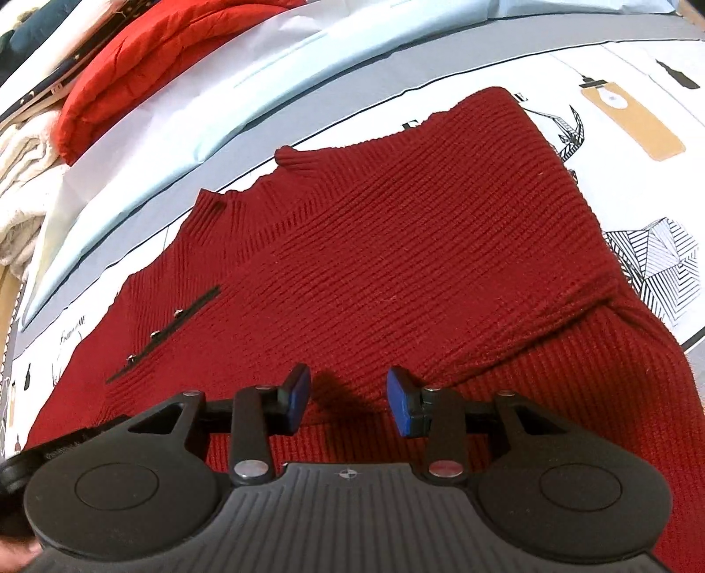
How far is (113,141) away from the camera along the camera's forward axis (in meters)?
0.482

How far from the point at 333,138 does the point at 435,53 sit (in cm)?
17.5

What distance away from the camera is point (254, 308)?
8.17 inches

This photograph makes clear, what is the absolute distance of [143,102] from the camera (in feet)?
1.516

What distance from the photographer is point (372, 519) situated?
4.5cm

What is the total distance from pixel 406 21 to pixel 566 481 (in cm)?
51.3

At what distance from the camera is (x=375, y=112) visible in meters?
0.272

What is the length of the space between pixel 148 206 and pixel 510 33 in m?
0.540

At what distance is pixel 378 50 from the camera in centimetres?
34.8

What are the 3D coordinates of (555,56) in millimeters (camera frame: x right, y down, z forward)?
(211, -246, 222)

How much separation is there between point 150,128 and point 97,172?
5.99 inches

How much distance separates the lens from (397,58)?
12.40 inches

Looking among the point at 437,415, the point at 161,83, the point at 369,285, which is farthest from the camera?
the point at 161,83

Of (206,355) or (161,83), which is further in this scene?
(161,83)

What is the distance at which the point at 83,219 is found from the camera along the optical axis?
0.488 metres

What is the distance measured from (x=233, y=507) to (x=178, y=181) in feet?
1.495

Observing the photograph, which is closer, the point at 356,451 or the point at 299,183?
the point at 356,451

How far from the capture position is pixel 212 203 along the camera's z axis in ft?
0.939

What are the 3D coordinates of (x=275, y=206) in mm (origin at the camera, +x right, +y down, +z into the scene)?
(-60, -71, 252)

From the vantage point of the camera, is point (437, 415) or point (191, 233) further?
point (191, 233)

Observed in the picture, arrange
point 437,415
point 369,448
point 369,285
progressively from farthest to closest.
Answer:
point 369,285
point 369,448
point 437,415

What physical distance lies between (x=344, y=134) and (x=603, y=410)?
28.3cm

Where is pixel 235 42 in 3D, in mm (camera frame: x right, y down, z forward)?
(-206, -449, 431)
